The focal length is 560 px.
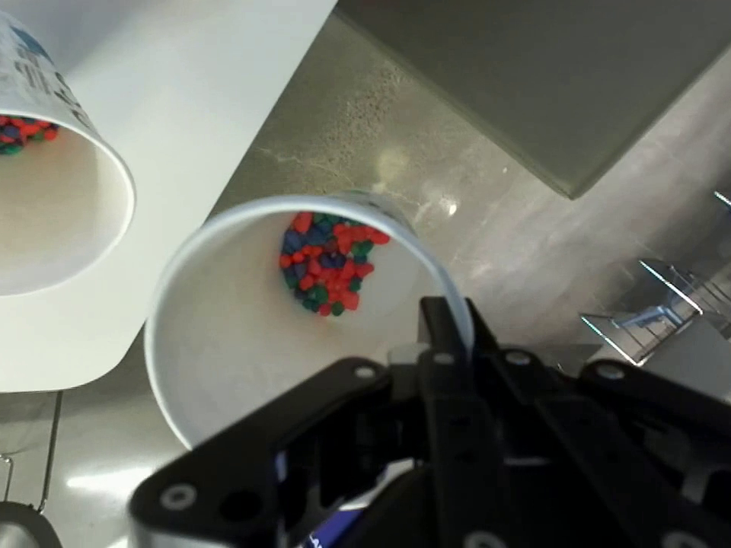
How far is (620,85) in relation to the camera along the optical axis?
1.458ft

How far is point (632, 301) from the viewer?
10.732 feet

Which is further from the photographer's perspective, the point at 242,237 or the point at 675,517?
the point at 242,237

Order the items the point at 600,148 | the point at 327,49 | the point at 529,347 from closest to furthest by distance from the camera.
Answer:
the point at 600,148, the point at 327,49, the point at 529,347

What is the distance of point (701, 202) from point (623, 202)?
723 mm

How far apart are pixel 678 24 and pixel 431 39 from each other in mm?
189

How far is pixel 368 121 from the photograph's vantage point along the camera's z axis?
1.28 m

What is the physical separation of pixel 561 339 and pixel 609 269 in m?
0.57

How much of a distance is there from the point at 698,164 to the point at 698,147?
126 mm

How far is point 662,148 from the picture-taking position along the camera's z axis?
214.4 centimetres

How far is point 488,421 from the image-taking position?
0.10 m

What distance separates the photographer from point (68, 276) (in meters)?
0.23

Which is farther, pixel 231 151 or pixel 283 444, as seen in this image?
pixel 231 151

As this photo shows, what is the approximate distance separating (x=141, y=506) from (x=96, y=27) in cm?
26.6

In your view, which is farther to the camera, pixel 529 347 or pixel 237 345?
pixel 529 347

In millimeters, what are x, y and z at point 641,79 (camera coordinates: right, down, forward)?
(212, -150, 439)

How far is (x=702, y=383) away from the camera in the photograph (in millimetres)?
2687

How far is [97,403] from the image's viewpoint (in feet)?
5.04

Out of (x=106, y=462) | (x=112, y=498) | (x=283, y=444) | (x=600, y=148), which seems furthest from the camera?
(x=112, y=498)

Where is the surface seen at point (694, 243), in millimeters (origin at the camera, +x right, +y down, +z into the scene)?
(1778, -163, 3101)

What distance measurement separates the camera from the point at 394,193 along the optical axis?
150.3 cm

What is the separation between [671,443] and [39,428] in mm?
1687

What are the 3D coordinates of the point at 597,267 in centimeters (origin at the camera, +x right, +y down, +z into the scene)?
(107.7, -3.0, 265.1)
